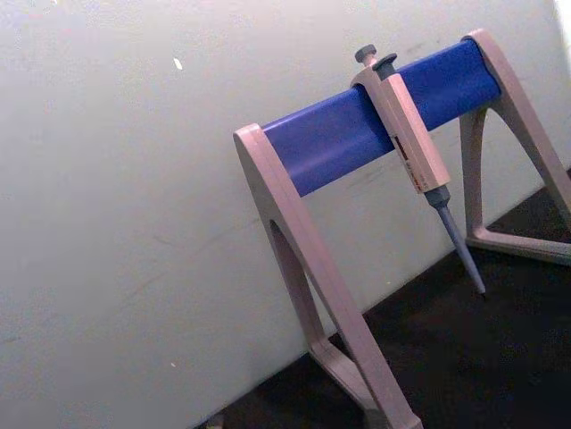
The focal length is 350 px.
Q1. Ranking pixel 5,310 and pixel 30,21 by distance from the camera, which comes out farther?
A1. Pixel 5,310

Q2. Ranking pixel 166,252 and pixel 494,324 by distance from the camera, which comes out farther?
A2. Pixel 166,252

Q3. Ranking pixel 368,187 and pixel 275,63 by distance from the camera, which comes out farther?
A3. Pixel 368,187

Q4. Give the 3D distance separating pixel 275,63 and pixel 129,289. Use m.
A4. 0.276 m

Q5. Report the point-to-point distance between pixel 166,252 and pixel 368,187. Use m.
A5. 0.239 m

